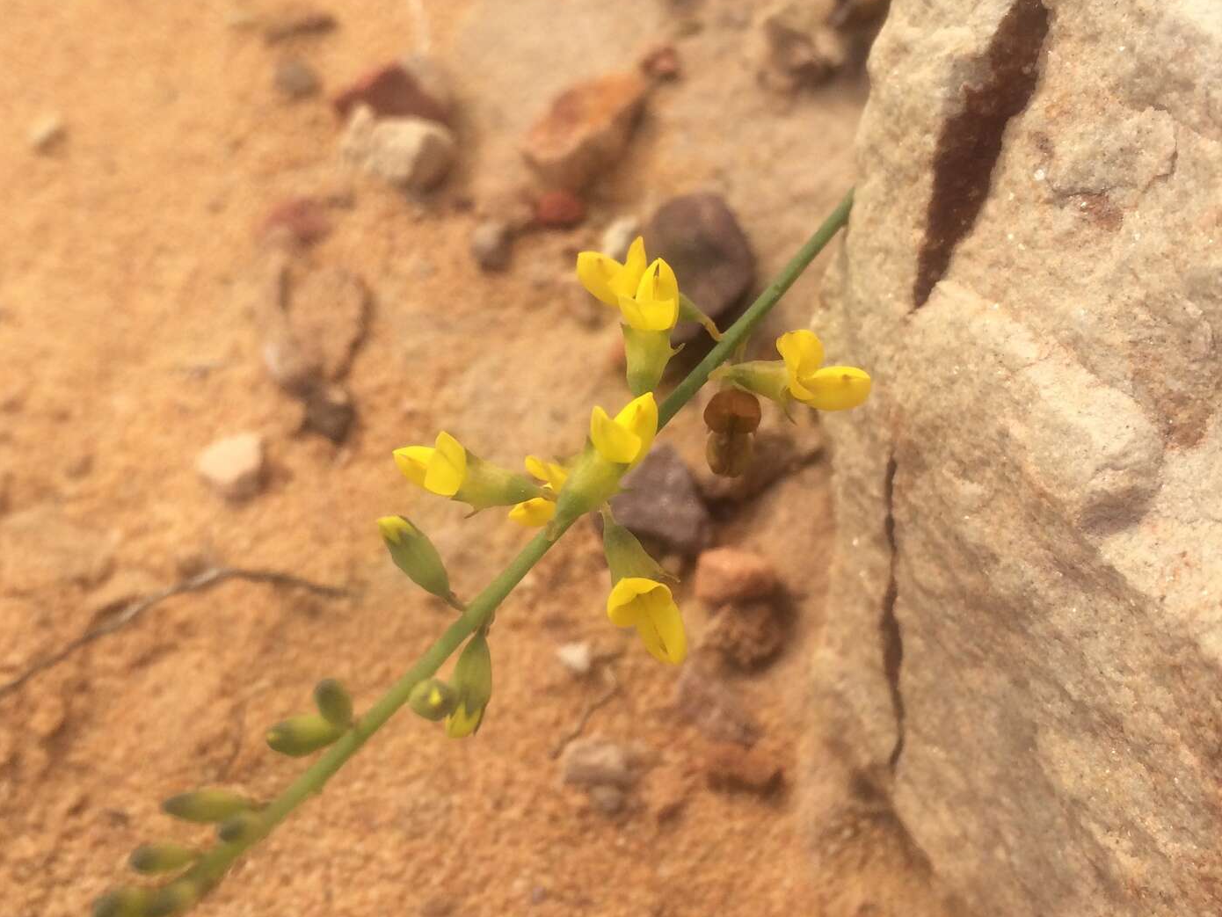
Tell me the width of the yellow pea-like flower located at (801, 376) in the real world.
0.007 meters
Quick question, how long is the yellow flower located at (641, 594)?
0.014 meters
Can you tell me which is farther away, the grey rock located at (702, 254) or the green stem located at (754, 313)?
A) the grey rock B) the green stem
A)
